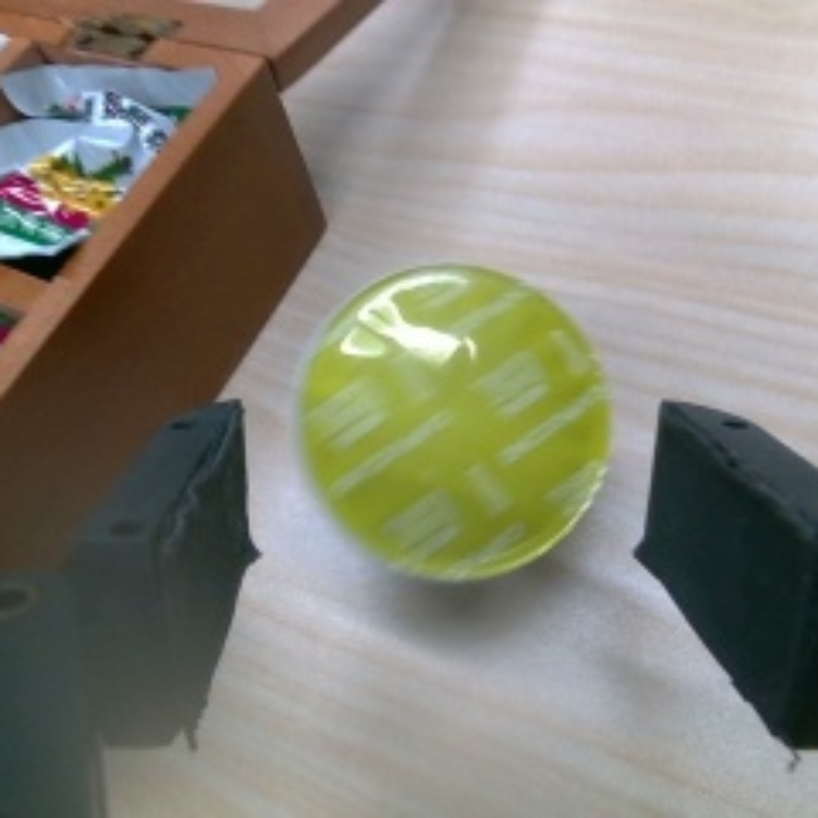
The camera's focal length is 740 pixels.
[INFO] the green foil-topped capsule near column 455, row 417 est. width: 5.1 centimetres.
